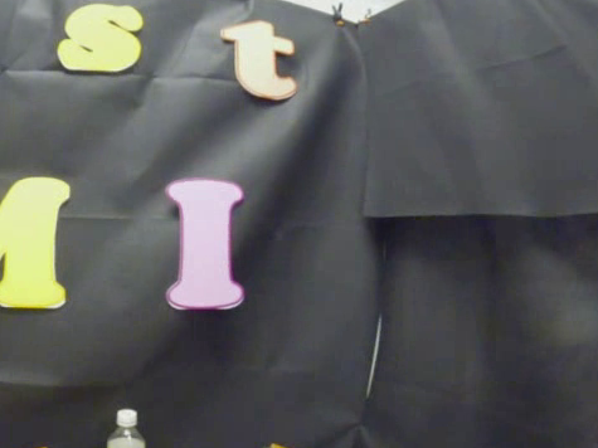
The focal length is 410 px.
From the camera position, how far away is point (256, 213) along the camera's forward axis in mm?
903

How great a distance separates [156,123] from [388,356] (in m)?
0.821

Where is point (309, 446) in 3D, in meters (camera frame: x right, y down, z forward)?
(0.066, 0.610, 0.877)

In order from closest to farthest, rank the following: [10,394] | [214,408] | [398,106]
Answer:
[10,394] → [214,408] → [398,106]

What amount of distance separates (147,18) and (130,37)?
98mm

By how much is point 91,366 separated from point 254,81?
34.33 inches

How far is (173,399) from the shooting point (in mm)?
741

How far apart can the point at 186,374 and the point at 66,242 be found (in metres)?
0.406

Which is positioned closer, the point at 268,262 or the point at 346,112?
the point at 268,262

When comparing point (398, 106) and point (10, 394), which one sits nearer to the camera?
point (10, 394)

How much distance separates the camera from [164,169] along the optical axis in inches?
33.04

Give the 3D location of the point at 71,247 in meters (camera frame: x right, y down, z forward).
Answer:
(-0.446, 0.042, 0.707)

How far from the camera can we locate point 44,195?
0.699 metres

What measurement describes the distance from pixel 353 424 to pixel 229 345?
0.439 m

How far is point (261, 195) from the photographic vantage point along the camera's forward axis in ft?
3.004

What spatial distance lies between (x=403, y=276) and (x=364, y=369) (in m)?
0.280

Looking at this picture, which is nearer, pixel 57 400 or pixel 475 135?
pixel 57 400

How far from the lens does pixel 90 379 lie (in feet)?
2.174

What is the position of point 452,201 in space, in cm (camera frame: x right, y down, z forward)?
(34.6, -6.8, 85.6)

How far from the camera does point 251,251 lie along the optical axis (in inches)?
34.85

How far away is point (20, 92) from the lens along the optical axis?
704 mm

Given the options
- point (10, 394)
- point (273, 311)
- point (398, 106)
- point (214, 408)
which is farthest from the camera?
point (398, 106)

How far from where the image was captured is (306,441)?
2.871ft
